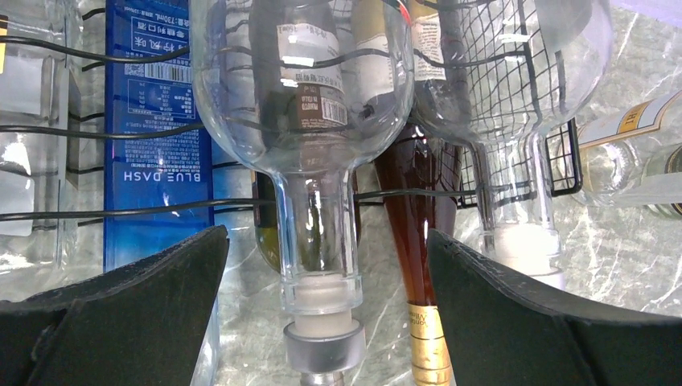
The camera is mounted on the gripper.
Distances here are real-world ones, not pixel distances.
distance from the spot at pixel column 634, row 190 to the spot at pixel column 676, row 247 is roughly 0.112 m
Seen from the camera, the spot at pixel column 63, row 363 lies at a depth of 0.063 m.
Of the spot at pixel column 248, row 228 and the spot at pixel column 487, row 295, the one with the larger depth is the spot at pixel column 248, row 228.
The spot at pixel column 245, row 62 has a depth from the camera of 0.119 m.
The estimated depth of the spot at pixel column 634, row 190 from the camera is 0.329 m.
